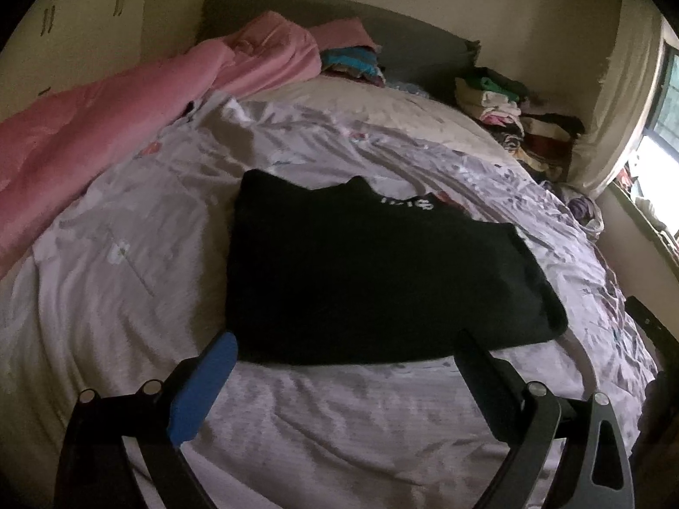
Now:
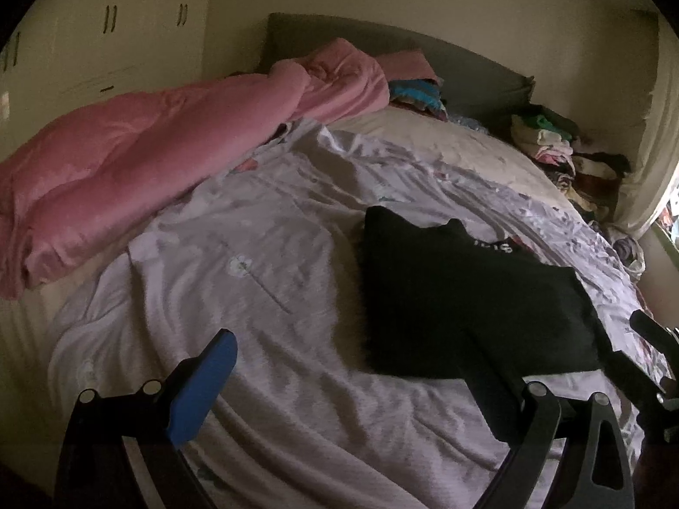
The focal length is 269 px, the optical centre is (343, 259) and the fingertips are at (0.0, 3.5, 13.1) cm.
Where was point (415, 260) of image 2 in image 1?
[294, 225]
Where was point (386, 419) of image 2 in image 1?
[238, 415]
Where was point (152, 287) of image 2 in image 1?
[46, 284]
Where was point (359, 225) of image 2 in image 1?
[237, 193]
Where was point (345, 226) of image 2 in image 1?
[223, 196]
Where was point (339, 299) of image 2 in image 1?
[205, 276]
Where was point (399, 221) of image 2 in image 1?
[278, 183]
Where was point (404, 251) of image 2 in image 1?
[282, 215]
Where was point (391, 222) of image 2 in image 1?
[268, 185]
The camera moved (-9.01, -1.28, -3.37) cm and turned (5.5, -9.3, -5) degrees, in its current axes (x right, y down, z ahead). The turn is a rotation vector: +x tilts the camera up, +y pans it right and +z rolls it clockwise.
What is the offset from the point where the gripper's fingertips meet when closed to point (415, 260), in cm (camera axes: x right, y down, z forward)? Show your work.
Same point in image 1: (294, 225)
Lens distortion: small
With the camera's turn undone = (294, 225) rotated by (-5.5, 9.3, 5) degrees = (340, 249)
Parallax in x = 340 − 415 = -75 px
Pixels from centre = 340 − 343 = -3 px
Depth = (focal length × move right − pixels from centre × move ahead) / parallax = (269 × (-9.01) − (-3) × (-3.37)) / (-75) = (-2423.69 − 10.11) / (-75) = -2433.8 / (-75) = 32.5 cm
Right of the camera ≈ 8.9 cm
Down from the camera ≈ 0.2 cm
From the fingertips = (right, down, depth) − fingertips = (8.9, 0.2, 32.5) − (0.0, 3.5, 13.1) = (8.9, -3.3, 19.4) cm
Would the fingertips close on that exact spot? no
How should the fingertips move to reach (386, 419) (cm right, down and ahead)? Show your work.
Same point in image 1: (238, 415)
Lens distortion: too large to triangulate
Estimated depth ≈ 18.4 cm
Right of the camera ≈ 3.4 cm
Down from the camera ≈ 12.8 cm
From the fingertips = (right, down, depth) − fingertips = (3.4, 12.8, 18.4) − (0.0, 3.5, 13.1) = (3.4, 9.3, 5.3) cm
Would the fingertips close on that exact spot? no
